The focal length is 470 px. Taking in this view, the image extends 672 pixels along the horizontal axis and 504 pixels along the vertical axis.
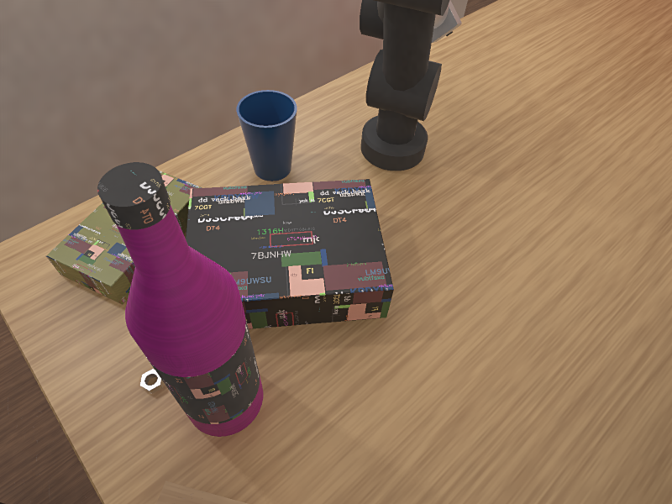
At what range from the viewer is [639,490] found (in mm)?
432

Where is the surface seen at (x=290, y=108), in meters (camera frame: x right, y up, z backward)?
(-0.059, 0.185, -0.606)

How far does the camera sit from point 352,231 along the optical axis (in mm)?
523

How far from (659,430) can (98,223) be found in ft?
2.096

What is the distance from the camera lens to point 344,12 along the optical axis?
1.196m

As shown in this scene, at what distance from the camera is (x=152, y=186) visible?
22.6 cm

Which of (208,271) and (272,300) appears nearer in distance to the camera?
(208,271)

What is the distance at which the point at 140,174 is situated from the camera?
23.1cm

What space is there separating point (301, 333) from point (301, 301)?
0.170 feet

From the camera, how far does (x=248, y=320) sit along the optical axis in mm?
497

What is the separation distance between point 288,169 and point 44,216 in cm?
64.2

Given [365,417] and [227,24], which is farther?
[227,24]

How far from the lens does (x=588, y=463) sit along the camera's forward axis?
1.458ft

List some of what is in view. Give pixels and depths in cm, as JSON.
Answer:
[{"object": "box", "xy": [296, 249], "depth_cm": 50.5}, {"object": "nut", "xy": [147, 378], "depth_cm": 47.1}, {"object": "cup", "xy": [269, 139], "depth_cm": 58.0}, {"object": "bottle", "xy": [183, 307], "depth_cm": 28.1}]

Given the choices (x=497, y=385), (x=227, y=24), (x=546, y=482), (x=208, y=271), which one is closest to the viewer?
(x=208, y=271)

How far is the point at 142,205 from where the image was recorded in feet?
0.725

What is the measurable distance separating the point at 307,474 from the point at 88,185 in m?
0.843

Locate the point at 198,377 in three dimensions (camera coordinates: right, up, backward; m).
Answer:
(-0.097, -0.088, -0.329)
